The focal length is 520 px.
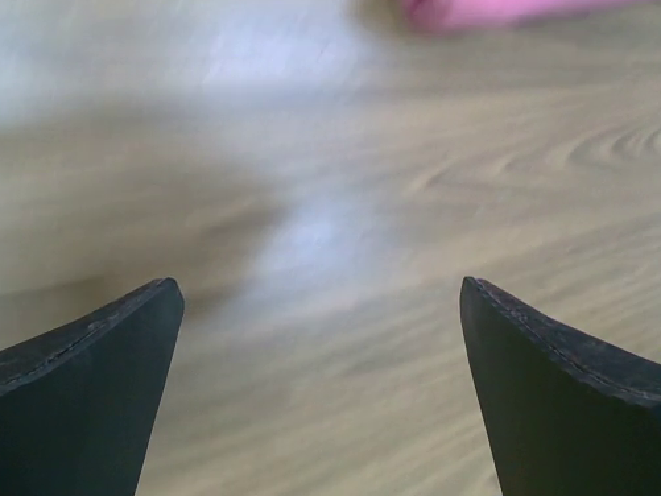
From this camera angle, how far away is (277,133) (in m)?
0.184

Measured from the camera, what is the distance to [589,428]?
0.076 meters

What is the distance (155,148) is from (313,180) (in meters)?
0.058

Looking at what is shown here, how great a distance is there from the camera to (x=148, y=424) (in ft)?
0.425

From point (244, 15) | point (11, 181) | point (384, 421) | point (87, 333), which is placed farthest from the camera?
point (384, 421)

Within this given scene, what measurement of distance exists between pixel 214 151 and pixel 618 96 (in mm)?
219

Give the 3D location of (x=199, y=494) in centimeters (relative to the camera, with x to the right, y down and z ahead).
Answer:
(-5.0, 9.4, 20.0)

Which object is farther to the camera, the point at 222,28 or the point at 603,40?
the point at 603,40

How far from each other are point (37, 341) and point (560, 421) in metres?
0.096

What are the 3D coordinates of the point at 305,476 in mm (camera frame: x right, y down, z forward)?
(-11, 97, 222)

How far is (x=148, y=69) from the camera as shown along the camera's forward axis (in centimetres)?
16.0

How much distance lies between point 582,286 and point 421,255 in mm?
119

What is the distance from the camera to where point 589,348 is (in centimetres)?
9.1

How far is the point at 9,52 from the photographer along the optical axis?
14.2cm

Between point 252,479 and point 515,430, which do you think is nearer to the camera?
point 515,430

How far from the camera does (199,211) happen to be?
0.177 m

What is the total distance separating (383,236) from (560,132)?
0.112 meters

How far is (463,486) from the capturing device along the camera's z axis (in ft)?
0.893

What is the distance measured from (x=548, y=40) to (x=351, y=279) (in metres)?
0.146

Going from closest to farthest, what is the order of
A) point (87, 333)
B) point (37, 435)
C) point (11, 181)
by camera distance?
point (37, 435) → point (87, 333) → point (11, 181)

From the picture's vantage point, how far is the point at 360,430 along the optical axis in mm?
231

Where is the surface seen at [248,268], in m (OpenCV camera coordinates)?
(-0.030, 0.007, 0.190)

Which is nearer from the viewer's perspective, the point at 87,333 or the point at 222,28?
the point at 87,333
